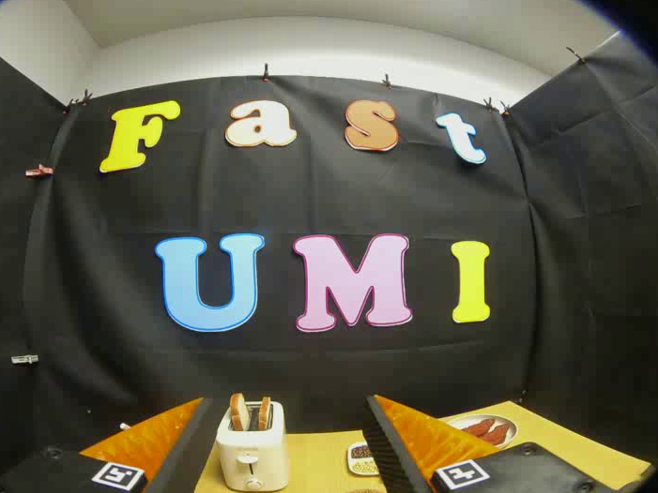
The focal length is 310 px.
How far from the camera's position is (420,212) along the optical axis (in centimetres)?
98.3

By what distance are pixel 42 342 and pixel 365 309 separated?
1.05 meters

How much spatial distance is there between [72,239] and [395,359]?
1096 millimetres

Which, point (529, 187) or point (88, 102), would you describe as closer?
point (88, 102)

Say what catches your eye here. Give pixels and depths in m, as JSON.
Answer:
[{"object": "white toaster", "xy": [252, 456], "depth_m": 0.387}, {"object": "small dish", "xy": [360, 464], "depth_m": 0.499}]

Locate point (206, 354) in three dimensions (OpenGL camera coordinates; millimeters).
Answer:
(-332, -335, -739)

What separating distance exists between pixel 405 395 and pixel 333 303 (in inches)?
16.33

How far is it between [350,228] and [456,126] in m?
0.75

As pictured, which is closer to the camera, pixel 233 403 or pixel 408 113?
pixel 233 403

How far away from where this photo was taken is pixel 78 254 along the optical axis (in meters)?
0.71

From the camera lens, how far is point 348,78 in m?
1.14

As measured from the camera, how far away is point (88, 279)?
70.4 centimetres

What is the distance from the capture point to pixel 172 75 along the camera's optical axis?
3.276 feet

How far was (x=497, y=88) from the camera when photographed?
1.34 meters

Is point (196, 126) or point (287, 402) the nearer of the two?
point (287, 402)

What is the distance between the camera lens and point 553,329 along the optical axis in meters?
0.94

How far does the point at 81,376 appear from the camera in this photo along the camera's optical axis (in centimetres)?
62.6

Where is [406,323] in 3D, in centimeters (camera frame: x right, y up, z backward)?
(24.0, -26.2, -88.2)
